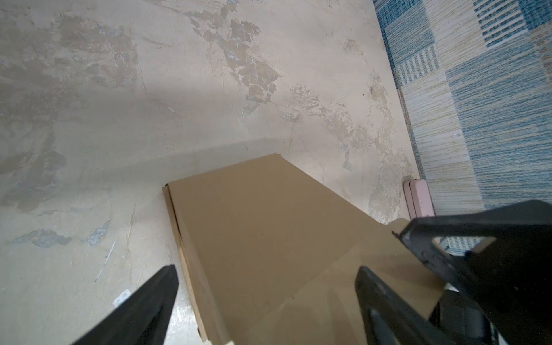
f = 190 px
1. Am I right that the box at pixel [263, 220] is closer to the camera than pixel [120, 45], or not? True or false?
true
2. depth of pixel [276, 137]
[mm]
339 mm
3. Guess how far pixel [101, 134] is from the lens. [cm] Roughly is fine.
22 cm
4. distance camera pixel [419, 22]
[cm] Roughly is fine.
56 cm
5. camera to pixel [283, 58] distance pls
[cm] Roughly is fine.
38 cm
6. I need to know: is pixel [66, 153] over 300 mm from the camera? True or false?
false
